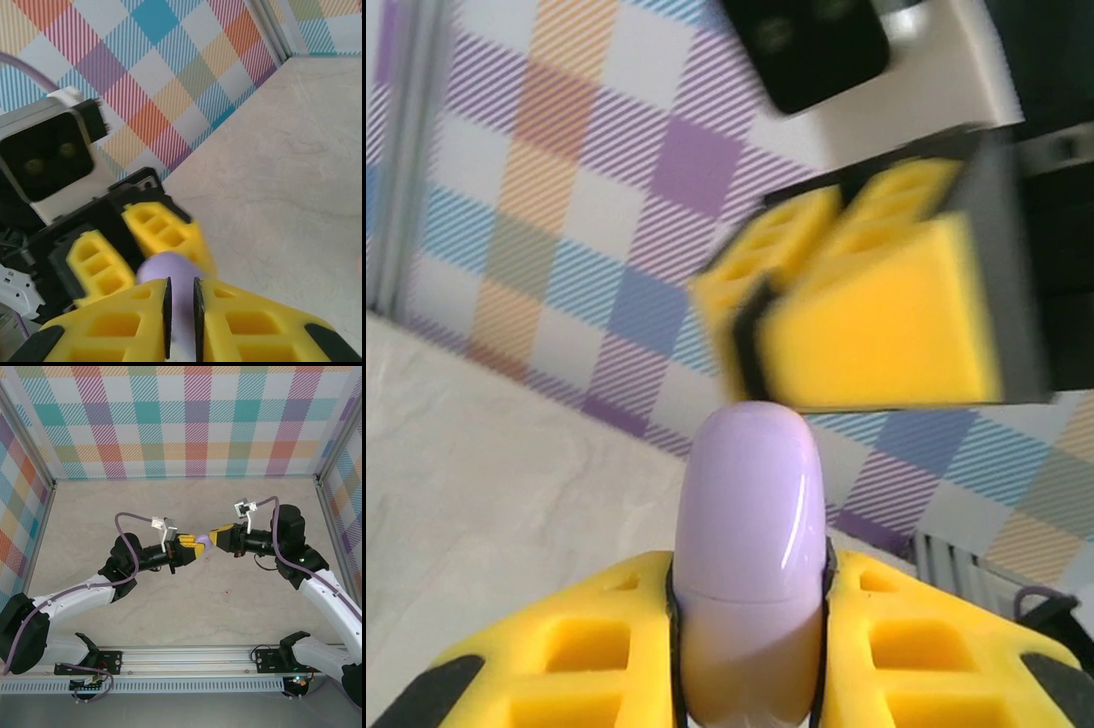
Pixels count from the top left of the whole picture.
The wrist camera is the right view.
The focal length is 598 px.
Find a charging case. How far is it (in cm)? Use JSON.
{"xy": [751, 531], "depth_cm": 7.1}
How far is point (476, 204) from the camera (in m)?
0.725
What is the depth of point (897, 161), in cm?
13.4
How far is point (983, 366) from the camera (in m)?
0.099
